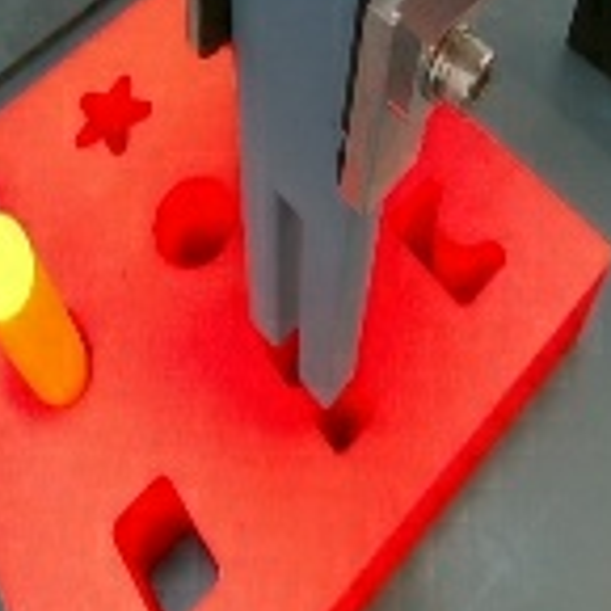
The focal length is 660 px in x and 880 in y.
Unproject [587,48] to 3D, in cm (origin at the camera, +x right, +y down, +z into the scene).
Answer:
(15.2, -10.4, 35.8)

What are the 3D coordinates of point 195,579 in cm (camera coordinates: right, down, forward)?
(-4.4, 8.1, 26.7)

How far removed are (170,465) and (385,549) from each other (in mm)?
77

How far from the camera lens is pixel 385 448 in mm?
234

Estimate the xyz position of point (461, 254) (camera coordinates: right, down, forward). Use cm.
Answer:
(6.1, -1.5, 26.7)

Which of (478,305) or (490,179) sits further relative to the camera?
(490,179)

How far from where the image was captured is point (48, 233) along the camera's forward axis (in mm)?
277

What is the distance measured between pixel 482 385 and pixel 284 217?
96 millimetres

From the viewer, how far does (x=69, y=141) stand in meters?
0.296

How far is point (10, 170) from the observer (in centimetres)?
29.2

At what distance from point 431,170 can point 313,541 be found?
12.4cm

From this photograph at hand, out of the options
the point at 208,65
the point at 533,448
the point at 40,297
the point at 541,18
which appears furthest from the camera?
the point at 541,18

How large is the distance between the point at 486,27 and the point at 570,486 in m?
0.199

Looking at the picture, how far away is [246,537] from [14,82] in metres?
0.272

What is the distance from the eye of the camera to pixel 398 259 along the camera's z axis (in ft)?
0.861

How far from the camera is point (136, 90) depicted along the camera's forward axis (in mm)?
306

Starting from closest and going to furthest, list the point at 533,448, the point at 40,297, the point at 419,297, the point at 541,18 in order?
the point at 40,297, the point at 419,297, the point at 533,448, the point at 541,18

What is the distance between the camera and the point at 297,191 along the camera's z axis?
0.546 feet

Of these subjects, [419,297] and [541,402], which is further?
[541,402]

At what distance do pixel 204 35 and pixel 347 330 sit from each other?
8.0 cm

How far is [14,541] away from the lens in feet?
0.747

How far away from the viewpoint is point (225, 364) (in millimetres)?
249

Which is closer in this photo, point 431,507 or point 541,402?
point 431,507
